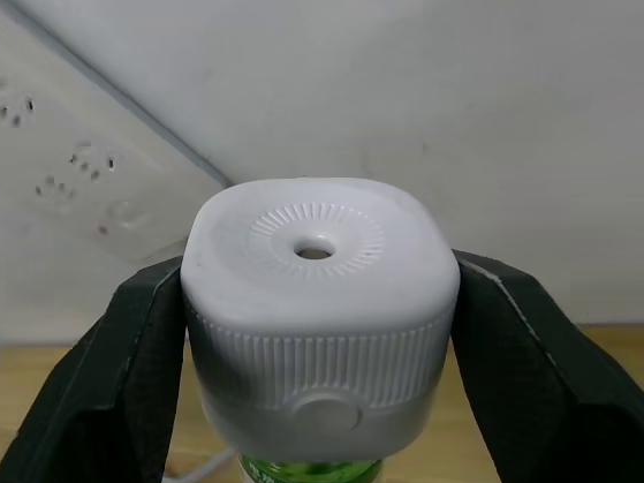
Input: What's the camera depth reading for the green liquid bottle (m)?
Output: 0.097
Input: the mosquito repellent heater, width
Use m.
Output: 0.048
